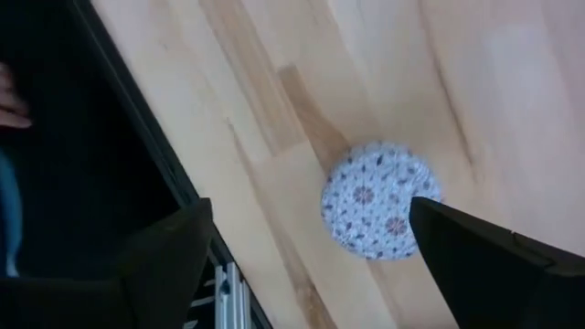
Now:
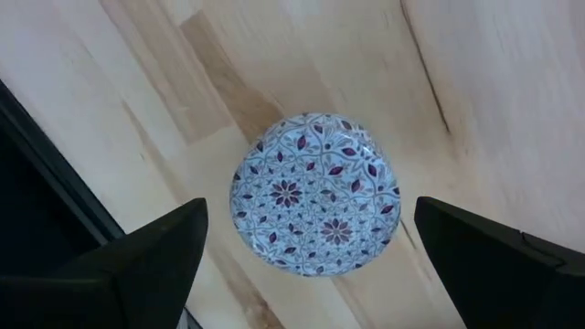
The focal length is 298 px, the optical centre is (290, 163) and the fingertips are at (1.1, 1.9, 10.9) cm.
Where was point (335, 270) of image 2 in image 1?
[391, 256]
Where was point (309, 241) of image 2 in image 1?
[375, 231]
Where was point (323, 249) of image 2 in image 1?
[384, 238]
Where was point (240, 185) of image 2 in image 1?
[331, 186]
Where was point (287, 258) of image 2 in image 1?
[357, 242]
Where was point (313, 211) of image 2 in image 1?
[380, 209]
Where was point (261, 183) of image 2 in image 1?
[347, 186]
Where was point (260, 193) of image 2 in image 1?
[345, 193]
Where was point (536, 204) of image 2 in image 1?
[540, 221]
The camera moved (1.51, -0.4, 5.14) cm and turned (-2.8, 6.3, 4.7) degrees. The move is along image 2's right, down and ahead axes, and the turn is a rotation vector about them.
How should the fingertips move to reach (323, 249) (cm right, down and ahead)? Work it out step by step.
Match in image 1: (384, 238)
Lens distortion: small
With the camera's turn undone = (384, 238) rotated by (2.8, -6.3, -4.7) degrees = (353, 214)
Disparity in y = 214 - 249 = -35 px
Pixels from centre = 214 - 163 = 51 px
Depth = (focal length * move down - pixels from centre * move ahead) / disparity = (298 * (-0.4) - 51 * 5.14) / (-35) = (-119.2 - 262.14) / (-35) = -381.34 / (-35) = 10.9 cm
Right of the camera = (x - centre x) * depth / focal length = (323 - 290) * 10.9 / 298 = 1.2 cm
Down from the camera = (y - centre y) * depth / focal length = (249 - 163) * 10.9 / 298 = 3.1 cm
Offset = (right, down, depth) - fingertips = (1.2, 3.1, 10.9) - (1.1, 1.9, 10.9) = (0.1, 1.2, 0.0) cm
Would the fingertips close on that exact spot? maybe
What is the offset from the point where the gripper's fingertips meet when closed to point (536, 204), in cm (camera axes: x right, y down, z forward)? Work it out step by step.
Match in image 1: (540, 221)
Lens distortion: small
With the camera's turn undone = (540, 221) rotated by (2.8, -6.3, -4.7) degrees = (490, 184)
Disparity in x = 490 - 536 = -46 px
Pixels from centre = 490 - 290 = 200 px
Depth = (focal length * move right - pixels from centre * move ahead) / disparity = (298 * 1.51 - 200 * 5.14) / (-46) = (449.98 - 1028) / (-46) = -578.02 / (-46) = 12.6 cm
Right of the camera = (x - centre x) * depth / focal length = (536 - 290) * 12.6 / 298 = 10.4 cm
Down from the camera = (y - centre y) * depth / focal length = (204 - 163) * 12.6 / 298 = 1.7 cm
Offset = (right, down, depth) - fingertips = (10.4, 1.7, 12.6) - (1.1, 1.9, 10.9) = (9.3, -0.2, 1.7) cm
Would the fingertips close on that exact spot? no
